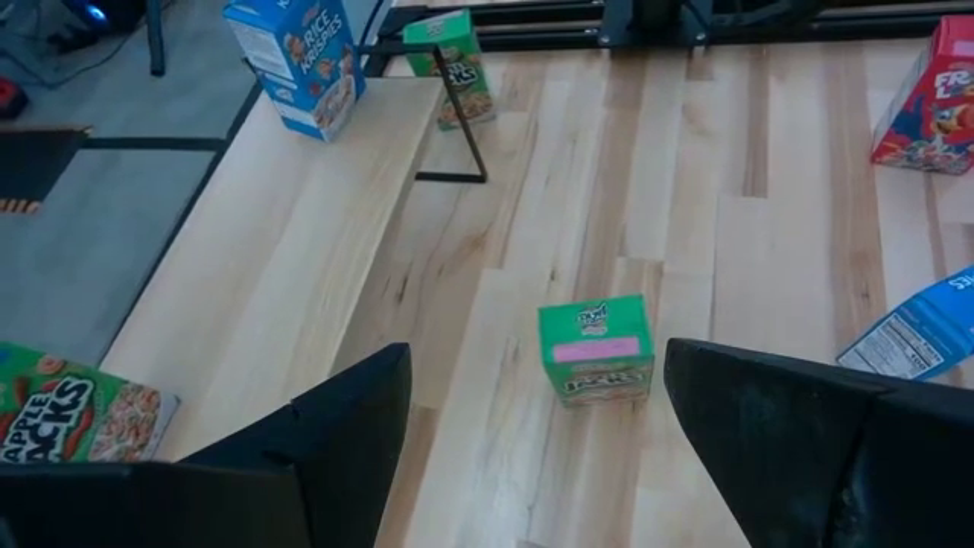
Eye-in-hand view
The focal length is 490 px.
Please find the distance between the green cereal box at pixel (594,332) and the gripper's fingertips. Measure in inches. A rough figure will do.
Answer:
9 in away.
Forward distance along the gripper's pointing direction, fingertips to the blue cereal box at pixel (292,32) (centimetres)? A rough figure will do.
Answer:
About 28 cm along the axis.
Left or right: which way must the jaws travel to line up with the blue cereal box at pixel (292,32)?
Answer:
Left, judging by the image.
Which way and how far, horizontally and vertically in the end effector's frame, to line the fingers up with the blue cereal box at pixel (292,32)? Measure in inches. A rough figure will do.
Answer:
Move the gripper 6 in left and 4 in up.
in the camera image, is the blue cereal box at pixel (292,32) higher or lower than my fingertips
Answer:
In the camera image, the blue cereal box at pixel (292,32) appears higher than the fingertips.
